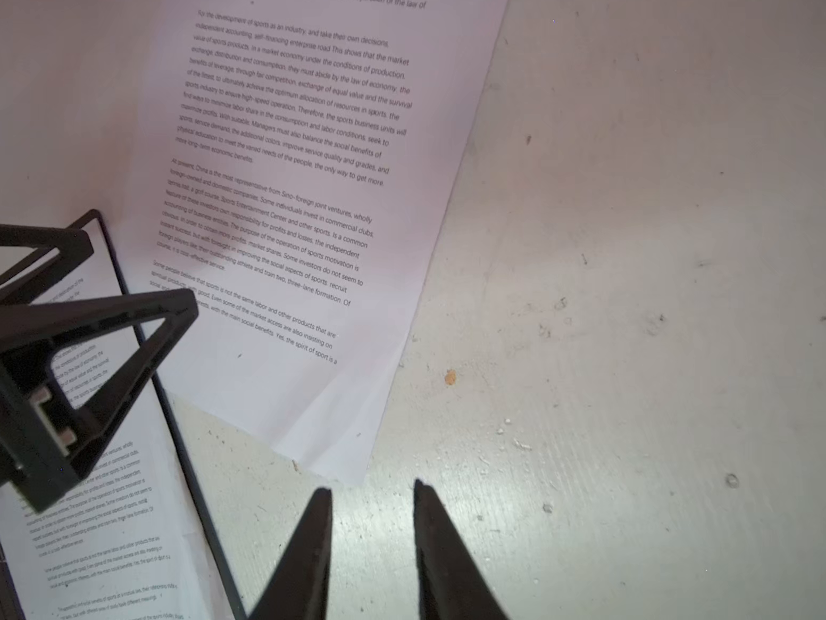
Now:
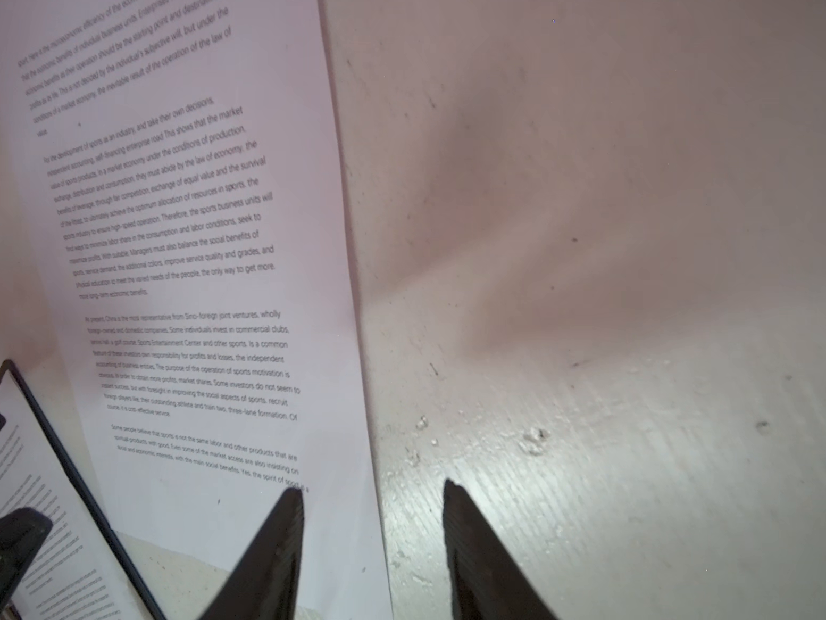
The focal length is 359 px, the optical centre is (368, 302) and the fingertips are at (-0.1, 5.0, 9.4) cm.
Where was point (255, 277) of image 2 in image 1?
[362, 186]
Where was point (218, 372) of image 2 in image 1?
[292, 248]
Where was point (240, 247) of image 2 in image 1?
[360, 159]
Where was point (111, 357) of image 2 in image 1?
[184, 202]
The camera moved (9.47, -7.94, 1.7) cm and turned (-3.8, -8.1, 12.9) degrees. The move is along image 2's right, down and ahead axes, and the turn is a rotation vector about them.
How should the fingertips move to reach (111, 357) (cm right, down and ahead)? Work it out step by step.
In image 1: (184, 202)
Lens distortion: small
Corrected for the turn = (184, 202) rotated by (3.8, 8.1, -12.9) degrees = (222, 220)
Parallax in y = 220 - 357 = -137 px
Pixels from centre = 220 - 302 = -82 px
Depth = (focal length * move down - pixels from centre * move ahead) / parallax = (359 * (-7.94) - (-82) * 1.7) / (-137) = (-2850.46 - (-139.4)) / (-137) = -2711.06 / (-137) = 19.8 cm
Right of the camera = (x - centre x) * depth / focal length = (111 - 368) * 19.8 / 359 = -14.2 cm
Down from the camera = (y - centre y) * depth / focal length = (357 - 302) * 19.8 / 359 = 3.0 cm
From the fingertips = (right, down, depth) - fingertips = (-14.2, 3.0, 19.8) - (-0.1, 5.0, 9.4) = (-14.1, -2.0, 10.4) cm
Would the fingertips close on that exact spot? no
